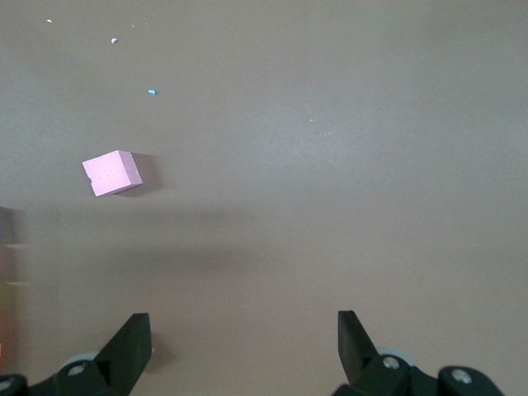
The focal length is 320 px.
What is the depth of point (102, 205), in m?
0.58
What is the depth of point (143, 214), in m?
0.58
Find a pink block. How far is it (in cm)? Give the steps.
Pixel: (112, 172)
Edge pixels: (91, 180), (134, 165)
Span in the image = √((134 − 91)² + (180 − 165)²) = 46 px
Actual span ≈ 7.2 cm
Distance = focal length × actual span ÷ span in the image = 320 × 7.2 ÷ 46 = 50.1 cm
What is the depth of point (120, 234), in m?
0.58
